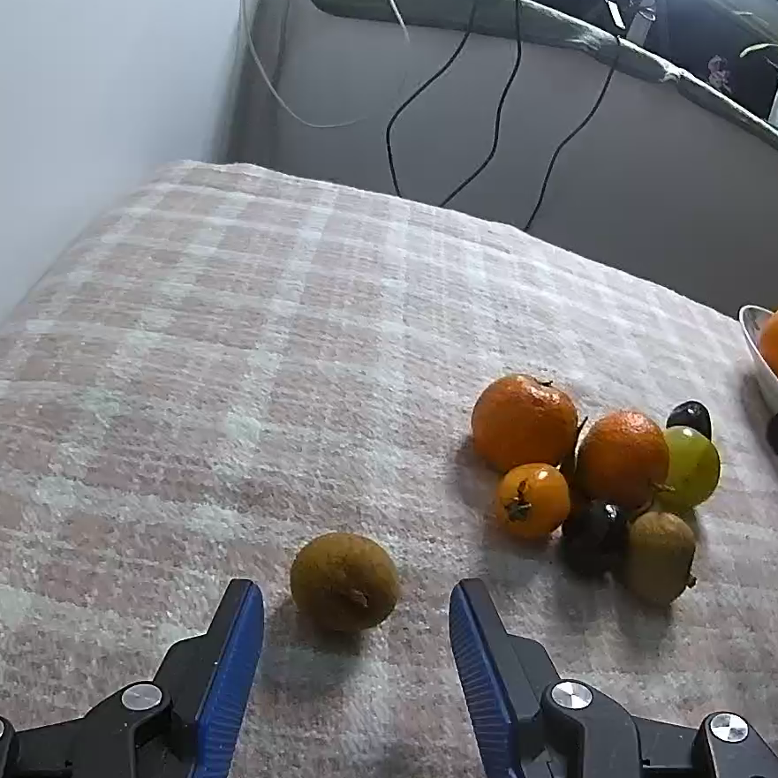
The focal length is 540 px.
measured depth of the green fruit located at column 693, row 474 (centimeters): 18.9
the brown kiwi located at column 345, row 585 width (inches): 1.1
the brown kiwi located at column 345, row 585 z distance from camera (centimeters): 12.7
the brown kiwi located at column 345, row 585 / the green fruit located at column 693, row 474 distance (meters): 0.153
